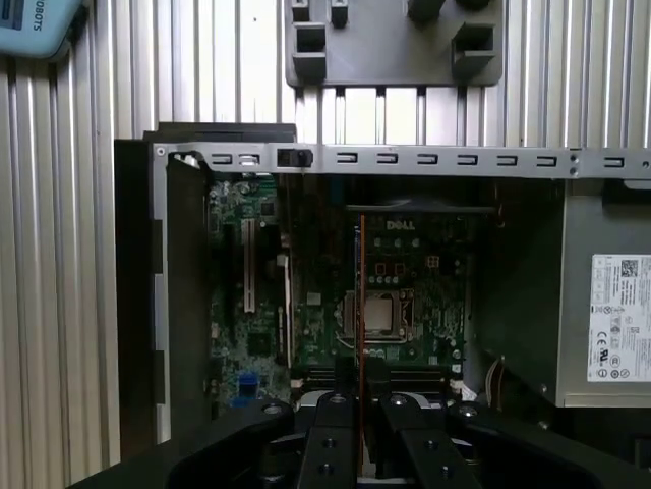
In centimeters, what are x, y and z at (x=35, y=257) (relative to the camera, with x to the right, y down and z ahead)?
(-28.8, 0.8, 39.4)

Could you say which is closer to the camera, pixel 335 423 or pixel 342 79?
pixel 335 423

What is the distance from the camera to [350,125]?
15.18 inches

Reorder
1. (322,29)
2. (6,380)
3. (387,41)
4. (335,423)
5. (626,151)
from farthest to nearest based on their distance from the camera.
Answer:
1. (6,380)
2. (387,41)
3. (322,29)
4. (626,151)
5. (335,423)

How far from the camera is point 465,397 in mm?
392

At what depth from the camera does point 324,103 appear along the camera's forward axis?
384mm

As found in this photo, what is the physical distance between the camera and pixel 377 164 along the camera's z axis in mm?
221

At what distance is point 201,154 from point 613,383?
0.28 metres

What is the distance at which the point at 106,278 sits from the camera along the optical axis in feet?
1.29

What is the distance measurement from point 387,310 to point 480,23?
0.26m

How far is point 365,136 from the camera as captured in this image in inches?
15.20

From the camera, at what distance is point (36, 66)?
0.38 metres

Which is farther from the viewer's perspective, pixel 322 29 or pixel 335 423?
pixel 322 29

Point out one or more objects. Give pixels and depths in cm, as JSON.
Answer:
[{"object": "processor socket", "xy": [378, 314], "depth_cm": 38.1}]

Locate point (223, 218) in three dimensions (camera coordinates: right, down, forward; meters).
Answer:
(-0.097, -0.029, 0.380)

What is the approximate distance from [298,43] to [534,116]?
23.4cm

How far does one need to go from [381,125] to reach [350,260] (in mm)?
132

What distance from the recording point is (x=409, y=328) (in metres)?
0.39
